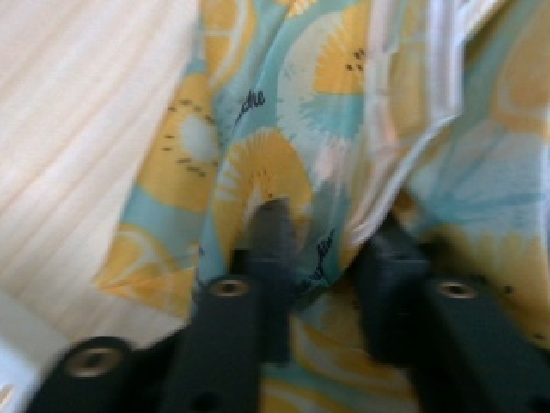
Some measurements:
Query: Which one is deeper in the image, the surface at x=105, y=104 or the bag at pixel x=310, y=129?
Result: The surface at x=105, y=104.
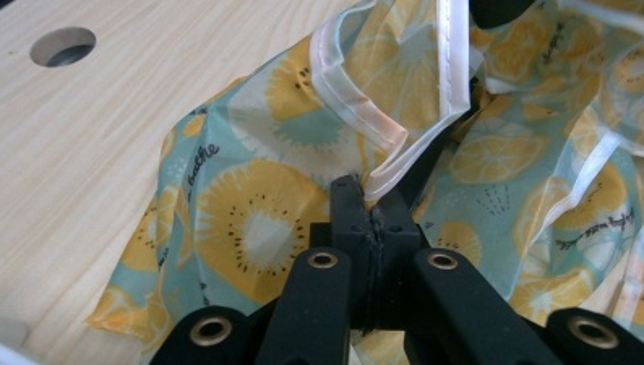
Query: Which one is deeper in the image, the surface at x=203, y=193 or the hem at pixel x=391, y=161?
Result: The surface at x=203, y=193.
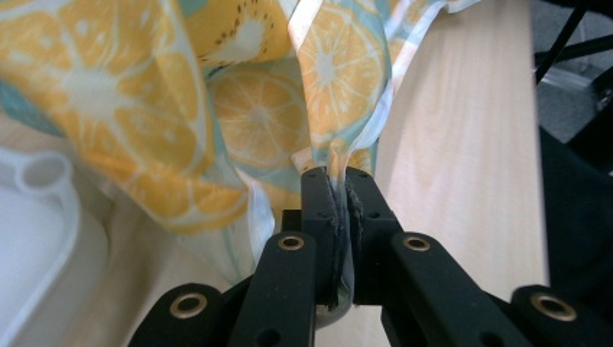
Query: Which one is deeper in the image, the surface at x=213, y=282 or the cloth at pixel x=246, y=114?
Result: The cloth at pixel x=246, y=114.
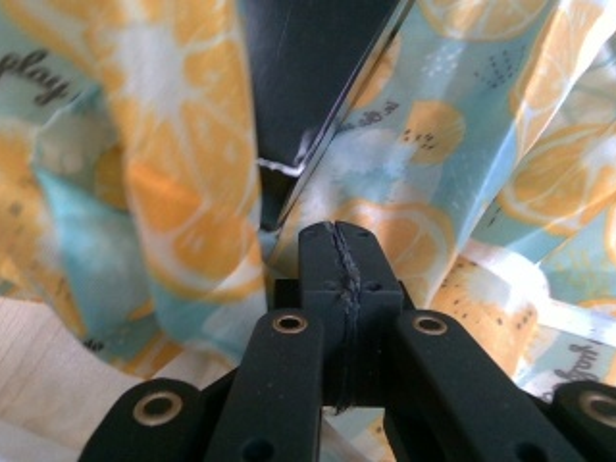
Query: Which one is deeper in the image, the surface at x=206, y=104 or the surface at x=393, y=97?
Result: The surface at x=393, y=97.
